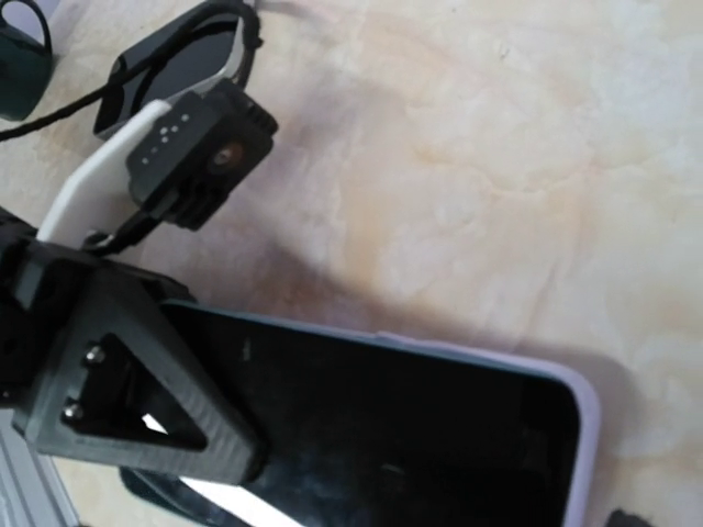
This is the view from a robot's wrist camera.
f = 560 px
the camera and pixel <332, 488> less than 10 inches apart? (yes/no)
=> yes
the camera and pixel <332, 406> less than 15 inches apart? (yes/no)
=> yes
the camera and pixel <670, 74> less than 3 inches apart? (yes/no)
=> no
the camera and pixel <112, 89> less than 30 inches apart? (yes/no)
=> yes
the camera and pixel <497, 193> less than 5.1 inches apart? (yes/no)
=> no
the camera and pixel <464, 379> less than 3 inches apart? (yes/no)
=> no
